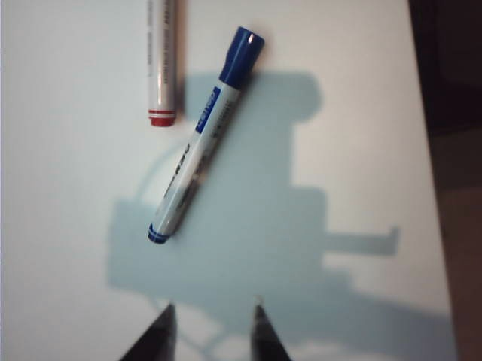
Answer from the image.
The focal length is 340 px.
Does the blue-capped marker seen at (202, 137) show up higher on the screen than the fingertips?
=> yes
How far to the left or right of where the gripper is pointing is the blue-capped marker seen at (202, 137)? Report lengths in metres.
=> left: 0.019
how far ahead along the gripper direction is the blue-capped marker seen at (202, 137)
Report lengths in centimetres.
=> 12.7
